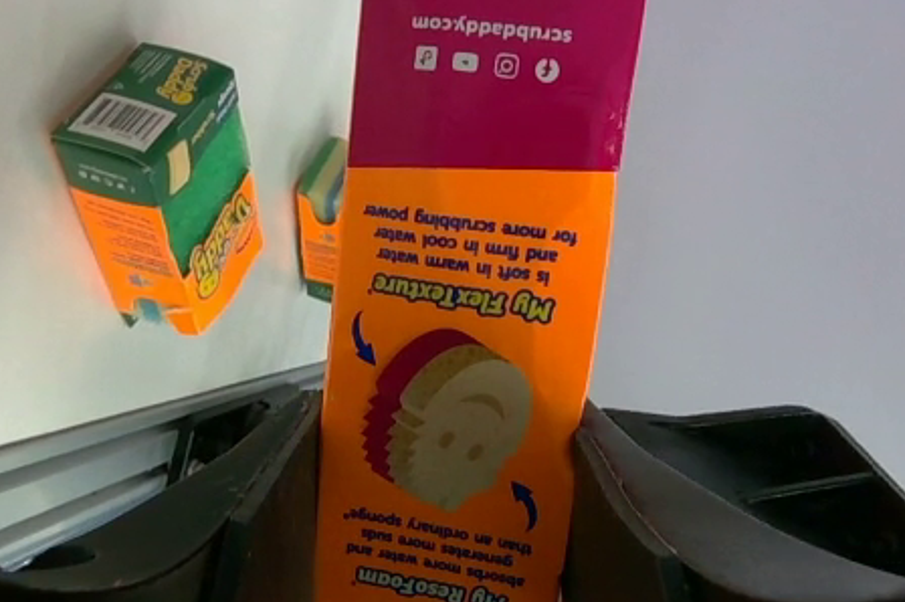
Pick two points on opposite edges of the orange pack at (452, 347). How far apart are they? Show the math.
Real size ~ 3.9 cm
Edges: (332, 335), (589, 361)
Apparent size = sqrt((589 - 332)**2 + (361 - 335)**2) = 258 px
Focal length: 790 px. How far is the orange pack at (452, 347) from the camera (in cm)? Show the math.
Distance = focal length * real size / apparent size = 790 * 3.9 / 258 = 11.9 cm
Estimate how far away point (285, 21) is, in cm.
48.3
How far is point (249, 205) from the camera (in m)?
0.402
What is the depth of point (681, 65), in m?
0.826
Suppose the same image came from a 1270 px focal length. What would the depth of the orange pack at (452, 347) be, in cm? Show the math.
Distance = focal length * real size / apparent size = 1270 * 3.9 / 258 = 19.2 cm
